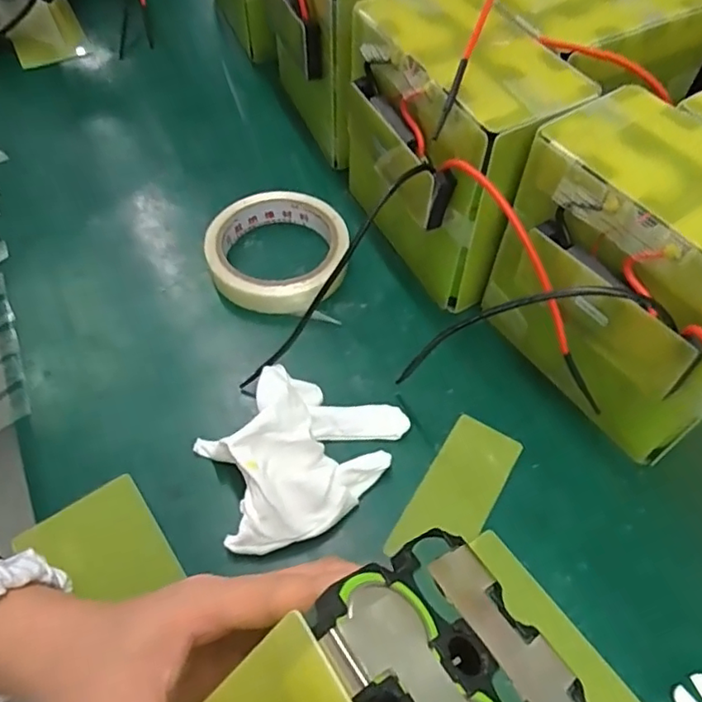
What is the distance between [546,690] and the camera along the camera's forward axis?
17.0 centimetres

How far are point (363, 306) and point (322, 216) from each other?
0.259 ft

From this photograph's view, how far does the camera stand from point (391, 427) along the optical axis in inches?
13.90

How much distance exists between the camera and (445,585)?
184mm

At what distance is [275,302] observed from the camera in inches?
15.73

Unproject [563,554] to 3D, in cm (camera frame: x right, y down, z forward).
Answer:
(11.3, 10.8, 31.3)

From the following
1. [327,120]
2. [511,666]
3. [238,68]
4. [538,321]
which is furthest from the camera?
[238,68]

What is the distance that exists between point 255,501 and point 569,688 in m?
0.17

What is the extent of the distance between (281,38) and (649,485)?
0.45 m

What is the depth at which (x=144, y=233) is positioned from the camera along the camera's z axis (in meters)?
0.43

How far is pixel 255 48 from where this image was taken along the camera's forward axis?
0.54 metres

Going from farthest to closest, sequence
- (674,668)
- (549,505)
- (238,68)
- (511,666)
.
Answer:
(238,68)
(549,505)
(674,668)
(511,666)

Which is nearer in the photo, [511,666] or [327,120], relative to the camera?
[511,666]

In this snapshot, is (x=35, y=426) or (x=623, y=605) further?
(x=35, y=426)

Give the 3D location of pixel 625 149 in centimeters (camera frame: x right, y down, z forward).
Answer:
(13.1, -9.7, 28.2)

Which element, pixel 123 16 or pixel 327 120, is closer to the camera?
pixel 327 120

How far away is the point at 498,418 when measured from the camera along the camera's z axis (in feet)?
1.19

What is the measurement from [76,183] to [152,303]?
0.622ft

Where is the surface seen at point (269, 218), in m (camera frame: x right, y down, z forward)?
(-0.062, -0.101, 0.449)

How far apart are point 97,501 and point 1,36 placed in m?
0.47

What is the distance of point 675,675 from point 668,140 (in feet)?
0.84

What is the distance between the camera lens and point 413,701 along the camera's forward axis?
0.15m

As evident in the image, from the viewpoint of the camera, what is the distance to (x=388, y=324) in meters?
0.40
